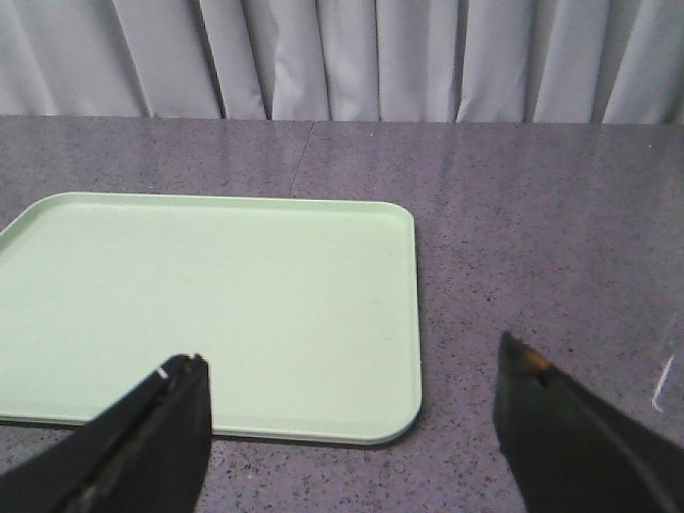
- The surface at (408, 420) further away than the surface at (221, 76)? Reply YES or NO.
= NO.
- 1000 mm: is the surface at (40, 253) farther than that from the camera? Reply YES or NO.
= NO.
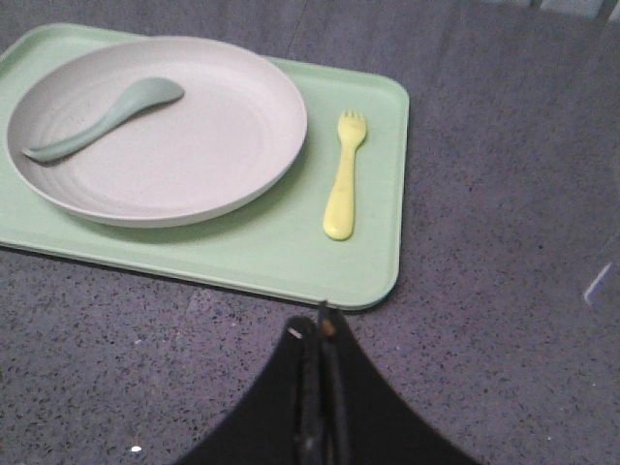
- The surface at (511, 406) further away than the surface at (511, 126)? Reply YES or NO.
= NO.
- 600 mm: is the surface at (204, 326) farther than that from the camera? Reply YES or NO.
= NO.
